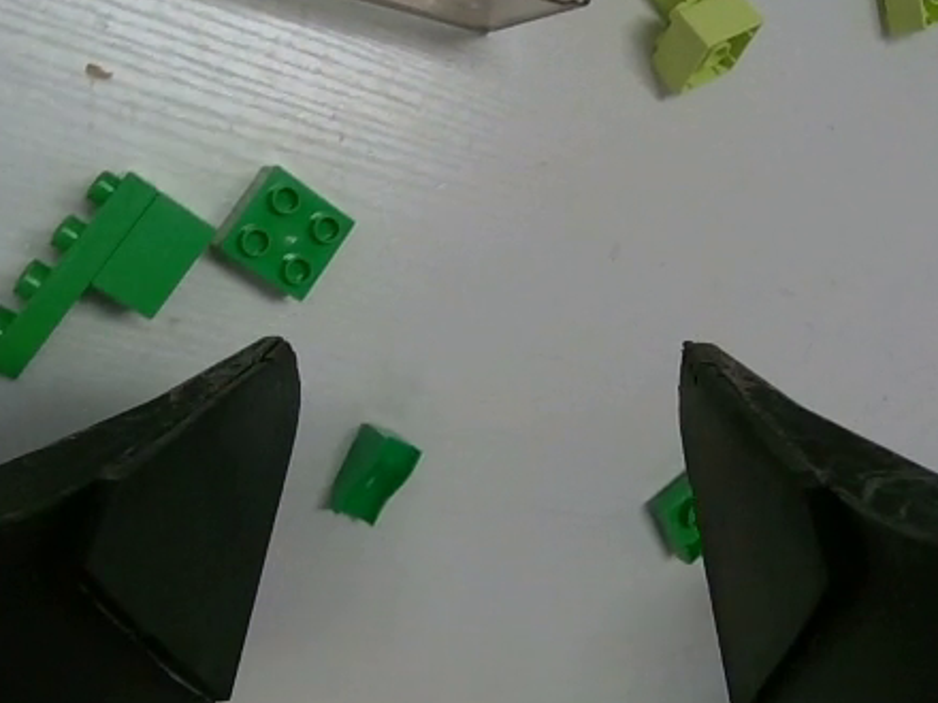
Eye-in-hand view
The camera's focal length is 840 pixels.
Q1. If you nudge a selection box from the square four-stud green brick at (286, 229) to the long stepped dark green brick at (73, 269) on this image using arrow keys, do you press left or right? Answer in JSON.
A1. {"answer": "left"}

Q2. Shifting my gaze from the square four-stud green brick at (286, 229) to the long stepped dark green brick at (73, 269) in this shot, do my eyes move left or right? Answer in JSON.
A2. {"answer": "left"}

